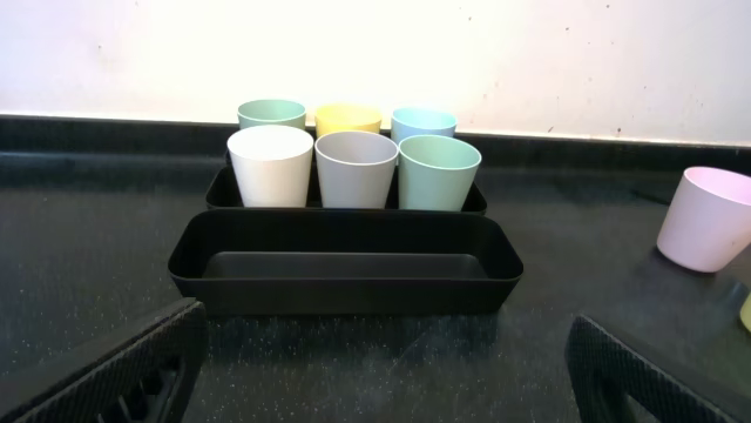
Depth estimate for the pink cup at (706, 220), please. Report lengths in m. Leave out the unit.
0.35
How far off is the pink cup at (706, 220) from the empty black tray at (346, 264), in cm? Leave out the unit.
34
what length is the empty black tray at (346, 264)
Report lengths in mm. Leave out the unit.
266
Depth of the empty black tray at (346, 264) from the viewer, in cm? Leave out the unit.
34
